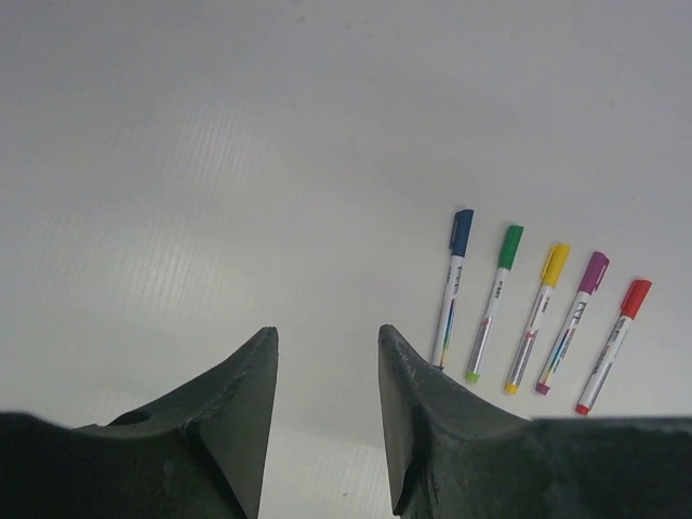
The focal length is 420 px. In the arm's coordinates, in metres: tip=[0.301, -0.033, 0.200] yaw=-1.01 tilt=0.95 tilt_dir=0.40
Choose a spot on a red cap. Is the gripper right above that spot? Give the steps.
Red cap: at (640, 287)
Spot straight below the gripper: (286, 318)
Error right in the image ≈ 0.334 m
Error up in the image ≈ 0.026 m
Image right, in the arm's axes = (cos(yaw), sin(yaw)) = (cos(-1.01), sin(-1.01)) = (0.532, -0.847)
Image up, in the arm's axes = (-sin(yaw), cos(yaw)) = (0.847, 0.532)
Move = error right × image right + error up × image up = 0.334 × (0.532, -0.847) + 0.026 × (0.847, 0.532) = (0.200, -0.269) m
New position = tip + move = (0.301, -0.033) + (0.200, -0.269) = (0.501, -0.302) m
Length of the move = √(0.200² + (-0.269)²) = 0.335 m
Lined up (within 0.02 m)? 0.335 ≥ 0.02, so no
